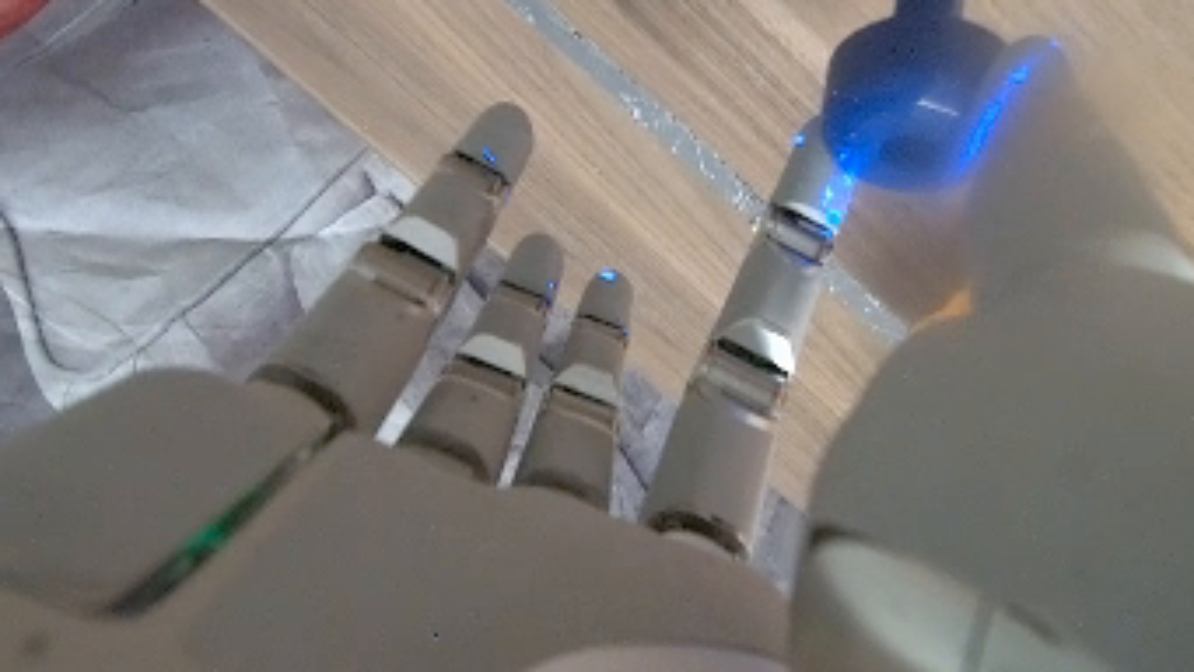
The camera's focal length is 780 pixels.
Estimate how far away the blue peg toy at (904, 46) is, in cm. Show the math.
Physical size ~ 2.2 cm
Opposite edges: (858, 30), (984, 74)
Size in the image = sqrt((984 - 858)**2 + (74 - 30)**2) = 133 px
Depth = focal length * physical size / size in the image = 780 * 2.2 / 133 = 12.9 cm
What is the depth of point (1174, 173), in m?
0.186
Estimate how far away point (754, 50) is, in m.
0.235
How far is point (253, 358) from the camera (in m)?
0.458
